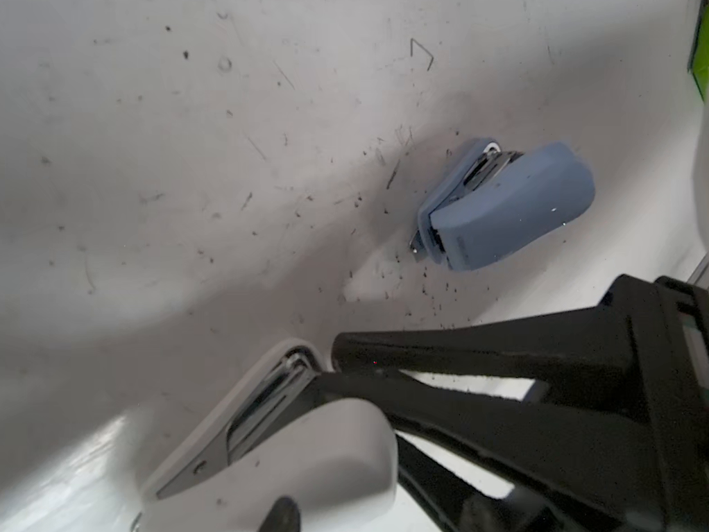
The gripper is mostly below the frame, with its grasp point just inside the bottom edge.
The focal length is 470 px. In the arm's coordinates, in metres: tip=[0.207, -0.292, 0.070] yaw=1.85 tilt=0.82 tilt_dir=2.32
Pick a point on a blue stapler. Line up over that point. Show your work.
Blue stapler: at (504, 197)
Going straight down, the gripper lands at: (339, 497)
Error right in the image ≈ 0.084 m
Error up in the image ≈ 0.059 m
Image right, in the arm's axes = (cos(yaw), sin(yaw)) = (cos(1.85), sin(1.85)) = (-0.276, 0.961)
Image up, in the arm's axes = (-sin(yaw), cos(yaw)) = (-0.961, -0.276)
Move = error right × image right + error up × image up = 0.084 × (-0.276, 0.961) + 0.059 × (-0.961, -0.276) = (-0.080, 0.064) m
Target = tip + move = (0.207, -0.292) + (-0.080, 0.064) = (0.127, -0.228) m
Distance to move = √((-0.080)² + 0.064²) = 0.102 m
Lined up already (within 0.02 m)? 0.102 ≥ 0.02, so no
